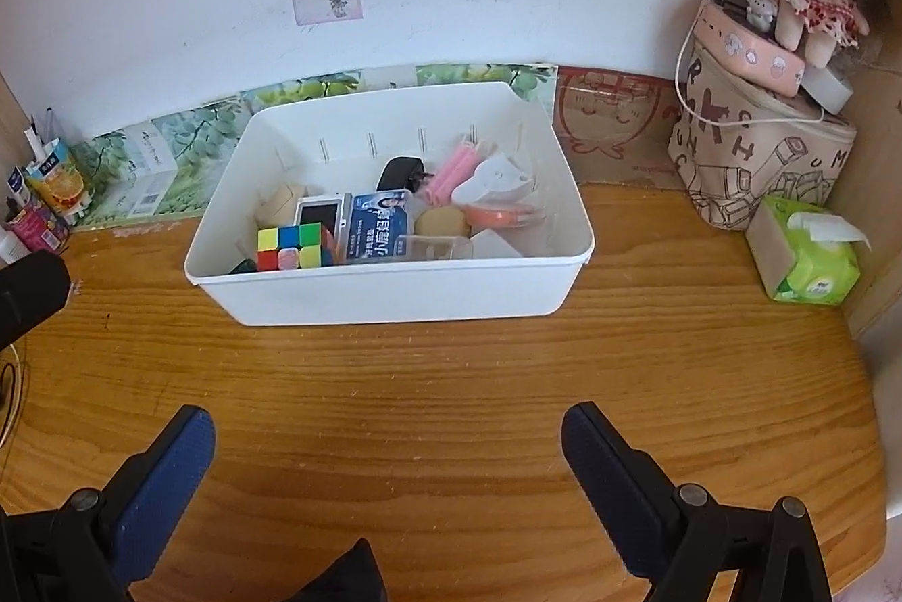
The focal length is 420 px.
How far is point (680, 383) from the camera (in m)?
0.272
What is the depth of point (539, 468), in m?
0.261
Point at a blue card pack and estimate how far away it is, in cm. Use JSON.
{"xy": [382, 216], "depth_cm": 37.3}
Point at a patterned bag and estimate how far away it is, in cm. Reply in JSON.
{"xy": [730, 167], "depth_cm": 29.1}
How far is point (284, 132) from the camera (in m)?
0.456
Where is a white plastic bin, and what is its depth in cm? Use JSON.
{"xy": [329, 145], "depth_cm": 46.8}
